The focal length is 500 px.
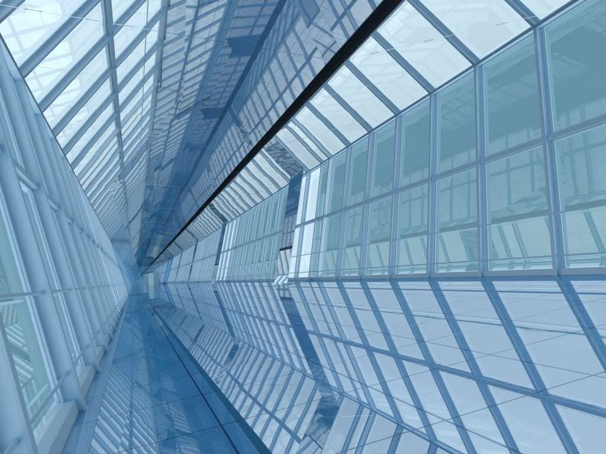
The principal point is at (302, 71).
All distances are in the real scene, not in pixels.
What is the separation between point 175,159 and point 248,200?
1406cm

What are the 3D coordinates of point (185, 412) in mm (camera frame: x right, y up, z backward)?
(-818, -2384, -3490)

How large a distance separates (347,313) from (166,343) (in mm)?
2697

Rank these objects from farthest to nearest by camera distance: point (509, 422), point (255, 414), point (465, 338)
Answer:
1. point (465, 338)
2. point (255, 414)
3. point (509, 422)

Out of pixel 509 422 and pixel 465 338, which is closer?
pixel 509 422

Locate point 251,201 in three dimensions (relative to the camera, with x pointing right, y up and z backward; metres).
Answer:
(-2.89, -7.36, -28.29)

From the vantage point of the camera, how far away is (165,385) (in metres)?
4.50

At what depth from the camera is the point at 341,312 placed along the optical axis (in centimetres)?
772

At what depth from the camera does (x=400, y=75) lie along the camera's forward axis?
1002cm

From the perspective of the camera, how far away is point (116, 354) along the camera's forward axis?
6987mm

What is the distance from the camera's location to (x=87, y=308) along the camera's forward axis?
769 centimetres

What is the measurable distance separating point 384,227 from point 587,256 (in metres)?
18.9

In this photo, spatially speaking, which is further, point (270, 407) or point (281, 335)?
point (281, 335)

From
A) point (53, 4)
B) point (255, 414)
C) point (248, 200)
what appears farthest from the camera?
point (248, 200)

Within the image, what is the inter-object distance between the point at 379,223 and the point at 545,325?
109 ft

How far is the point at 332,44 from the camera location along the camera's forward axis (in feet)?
23.0

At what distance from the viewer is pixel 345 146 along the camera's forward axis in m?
18.6

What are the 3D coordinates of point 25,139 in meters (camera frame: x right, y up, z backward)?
(-3.59, -0.89, -6.49)

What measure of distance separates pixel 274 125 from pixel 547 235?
3819 cm

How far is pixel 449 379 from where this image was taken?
327 cm

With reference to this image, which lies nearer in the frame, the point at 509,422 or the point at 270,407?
the point at 509,422

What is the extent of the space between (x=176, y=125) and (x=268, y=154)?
3.74 metres

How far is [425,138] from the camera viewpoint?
41475 millimetres
